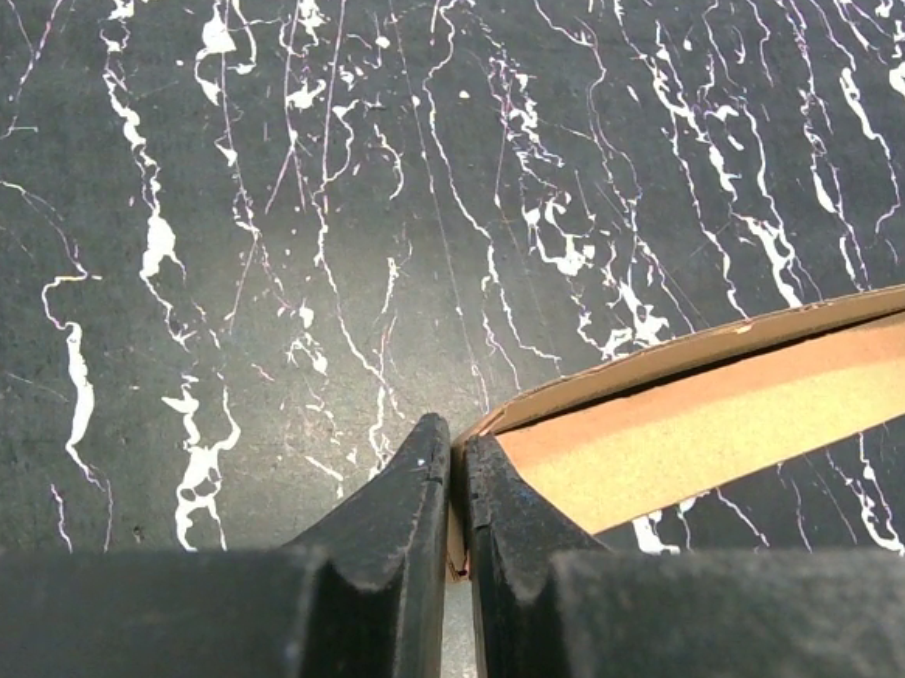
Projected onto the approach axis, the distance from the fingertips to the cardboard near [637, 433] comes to 13 mm.
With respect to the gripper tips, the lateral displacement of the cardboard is 45 mm to the right.
